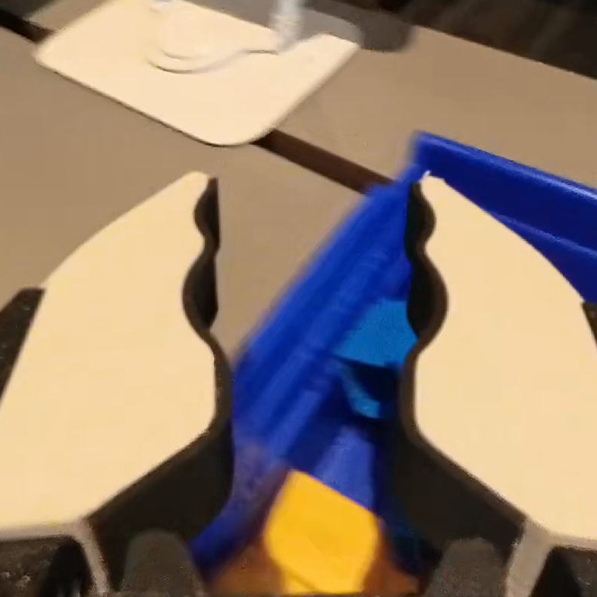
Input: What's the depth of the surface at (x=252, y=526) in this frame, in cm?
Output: 23.0 centimeters, roughly.
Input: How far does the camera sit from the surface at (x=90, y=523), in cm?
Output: 6.6 centimeters from the camera.
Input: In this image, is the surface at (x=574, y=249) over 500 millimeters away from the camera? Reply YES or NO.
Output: NO
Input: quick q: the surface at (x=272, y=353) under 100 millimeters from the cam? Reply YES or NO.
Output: NO
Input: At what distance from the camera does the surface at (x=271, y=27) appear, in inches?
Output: It's 18.3 inches away.
